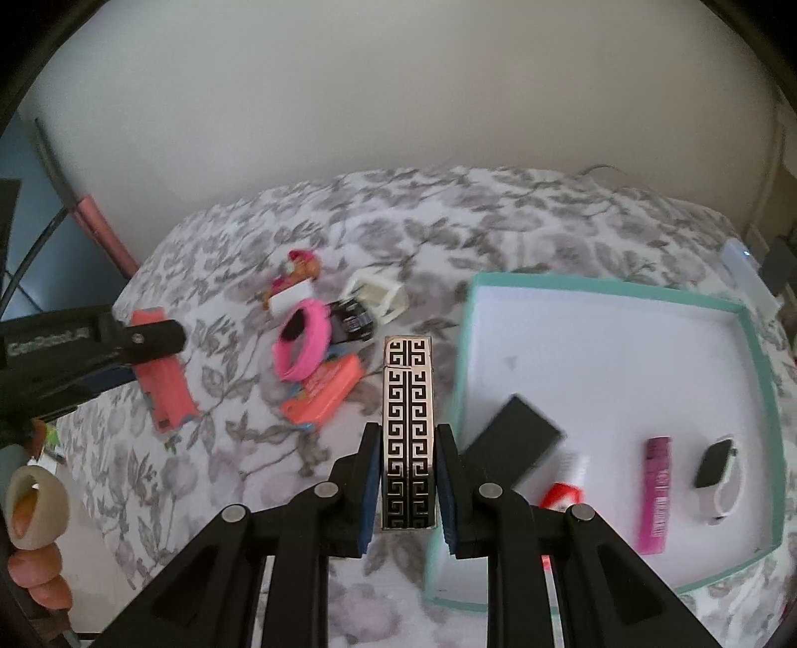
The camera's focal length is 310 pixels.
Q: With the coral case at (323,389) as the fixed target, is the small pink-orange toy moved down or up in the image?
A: Down.
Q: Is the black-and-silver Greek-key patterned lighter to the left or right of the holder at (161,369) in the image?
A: Right.
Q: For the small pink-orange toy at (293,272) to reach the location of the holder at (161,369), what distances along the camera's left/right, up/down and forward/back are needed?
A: Left 15 mm, down 92 mm, back 172 mm.
